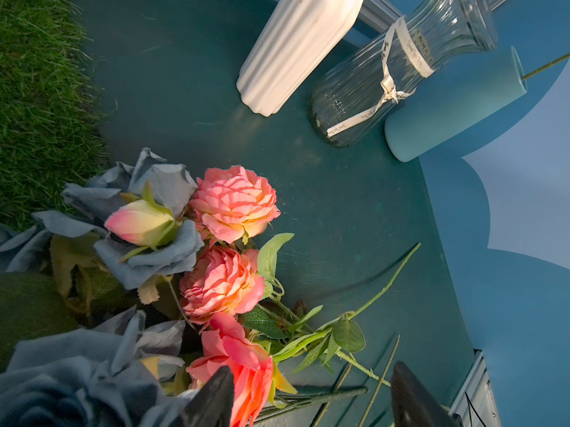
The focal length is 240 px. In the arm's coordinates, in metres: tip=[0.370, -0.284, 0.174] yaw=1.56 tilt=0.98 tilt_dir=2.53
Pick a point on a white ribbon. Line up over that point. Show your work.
White ribbon: at (399, 27)
Where the gripper would land: (227, 343)
Error right in the picture ≈ 0.124 m
Error up in the picture ≈ 0.289 m
Picture right, in the arm's axes = (cos(yaw), sin(yaw)) = (cos(1.56), sin(1.56)) = (0.011, 1.000)
Picture up, in the arm's axes = (-sin(yaw), cos(yaw)) = (-1.000, 0.011)
Move = error right × picture right + error up × picture up = 0.124 × (0.011, 1.000) + 0.289 × (-1.000, 0.011) = (-0.288, 0.127) m
New position = tip + move = (0.370, -0.284) + (-0.288, 0.127) = (0.082, -0.157) m
Distance to move = √((-0.288)² + 0.127²) = 0.315 m
Lined up already (within 0.02 m)? 0.315 ≥ 0.02, so no
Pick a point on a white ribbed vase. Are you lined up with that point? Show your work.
White ribbed vase: at (306, 27)
Where the gripper would land: (227, 343)
Error right in the picture ≈ 0.023 m
Error up in the picture ≈ 0.233 m
Picture right, in the arm's axes = (cos(yaw), sin(yaw)) = (cos(1.56), sin(1.56)) = (0.011, 1.000)
Picture up, in the arm's axes = (-sin(yaw), cos(yaw)) = (-1.000, 0.011)
Move = error right × picture right + error up × picture up = 0.023 × (0.011, 1.000) + 0.233 × (-1.000, 0.011) = (-0.233, 0.026) m
New position = tip + move = (0.370, -0.284) + (-0.233, 0.026) = (0.137, -0.258) m
Distance to move = √((-0.233)² + 0.026²) = 0.234 m
Lined up (within 0.02 m)? 0.234 ≥ 0.02, so no
